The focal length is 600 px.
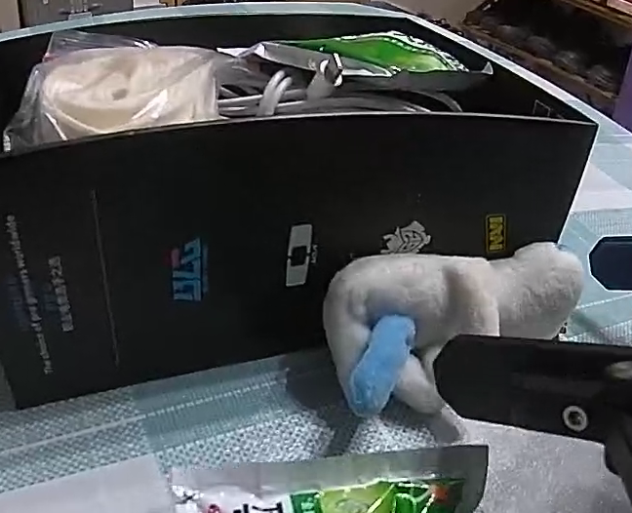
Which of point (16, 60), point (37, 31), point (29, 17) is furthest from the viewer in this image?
point (29, 17)

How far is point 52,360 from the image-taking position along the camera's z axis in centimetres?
13.9

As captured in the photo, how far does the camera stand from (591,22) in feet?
4.773

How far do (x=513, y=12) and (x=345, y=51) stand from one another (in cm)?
173.2

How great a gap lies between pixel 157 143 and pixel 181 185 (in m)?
0.012

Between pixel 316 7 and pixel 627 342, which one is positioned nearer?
pixel 627 342

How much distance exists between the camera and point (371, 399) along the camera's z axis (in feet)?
0.449

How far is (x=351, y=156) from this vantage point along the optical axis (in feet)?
0.465

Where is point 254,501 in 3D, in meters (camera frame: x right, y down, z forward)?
(-0.012, 0.049, 0.112)

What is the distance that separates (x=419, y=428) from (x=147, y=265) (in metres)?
0.082

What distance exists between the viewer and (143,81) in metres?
0.152

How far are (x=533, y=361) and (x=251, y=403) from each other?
0.075 metres

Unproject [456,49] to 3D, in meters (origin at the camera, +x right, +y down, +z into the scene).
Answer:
(0.055, -0.082, 0.219)

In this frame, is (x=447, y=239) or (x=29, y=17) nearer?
(x=447, y=239)

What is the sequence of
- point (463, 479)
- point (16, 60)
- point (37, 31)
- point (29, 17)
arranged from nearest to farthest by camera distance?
point (463, 479) → point (16, 60) → point (37, 31) → point (29, 17)

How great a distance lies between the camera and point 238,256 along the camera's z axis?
0.145 metres

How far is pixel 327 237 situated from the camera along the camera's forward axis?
0.153 metres

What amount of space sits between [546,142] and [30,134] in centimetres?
13.6

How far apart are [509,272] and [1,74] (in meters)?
0.183

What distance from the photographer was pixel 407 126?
0.143m

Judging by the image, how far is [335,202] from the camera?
148 millimetres

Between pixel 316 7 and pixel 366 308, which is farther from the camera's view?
pixel 316 7

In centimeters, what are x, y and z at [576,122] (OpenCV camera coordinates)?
(7.7, -4.4, 16.5)
